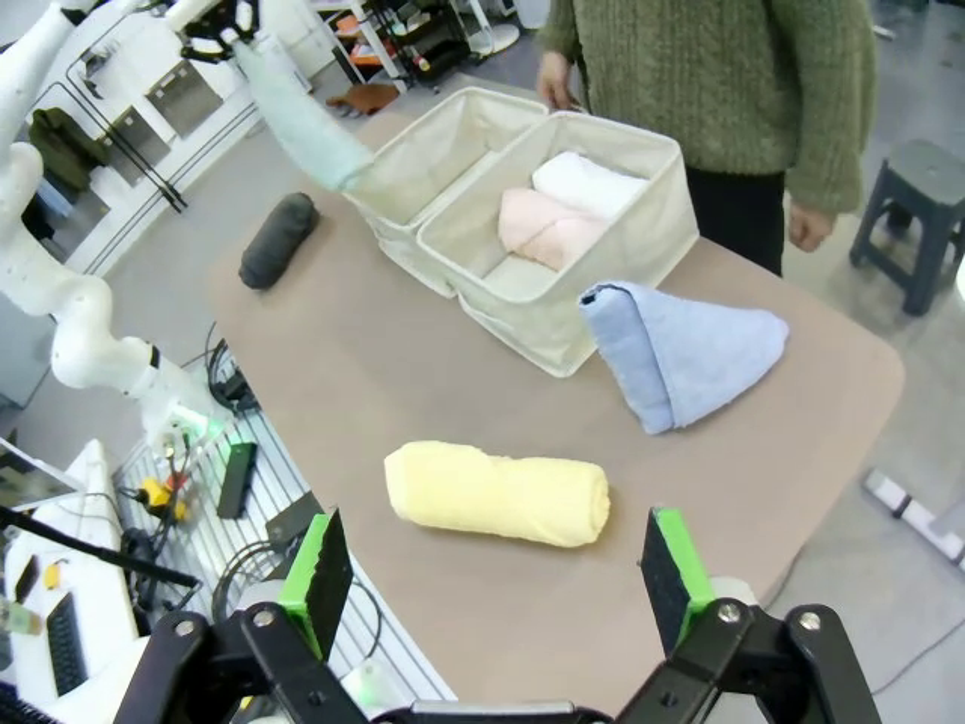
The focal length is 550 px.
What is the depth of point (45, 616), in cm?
89.8
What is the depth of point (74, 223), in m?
3.413
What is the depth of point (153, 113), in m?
3.355
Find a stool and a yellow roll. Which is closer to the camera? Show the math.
Stool: pixel (905, 198), depth ~ 113.6 cm
Yellow roll: pixel (498, 495), depth ~ 51.5 cm
Comparison: 51.5 < 113.6
Answer: yellow roll
